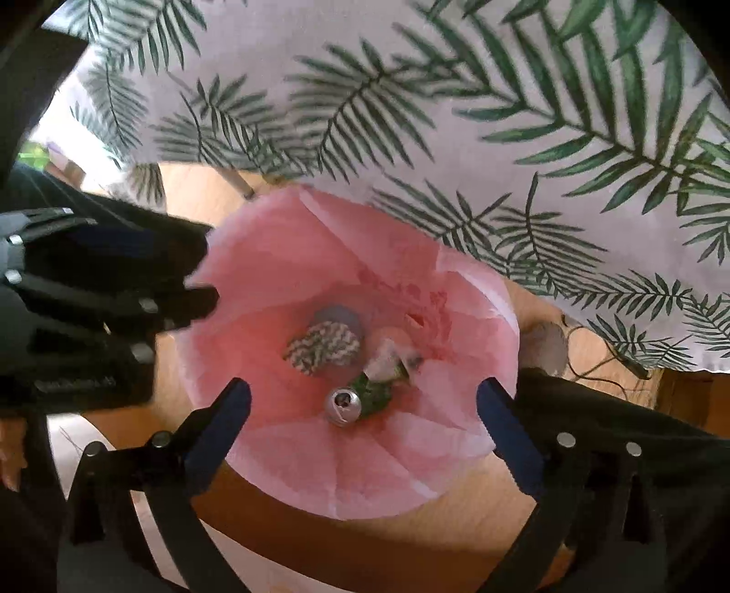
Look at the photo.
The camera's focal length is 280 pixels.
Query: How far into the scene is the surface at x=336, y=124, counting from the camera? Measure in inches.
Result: 4.8 inches
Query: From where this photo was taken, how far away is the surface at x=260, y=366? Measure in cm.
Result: 33.9 centimetres
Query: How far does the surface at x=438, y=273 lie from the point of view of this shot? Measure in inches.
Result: 11.1 inches
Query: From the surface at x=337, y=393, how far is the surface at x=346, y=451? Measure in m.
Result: 0.108 metres
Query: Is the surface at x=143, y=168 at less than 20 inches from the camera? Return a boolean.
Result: true
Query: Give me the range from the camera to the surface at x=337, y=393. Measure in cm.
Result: 39.0 centimetres
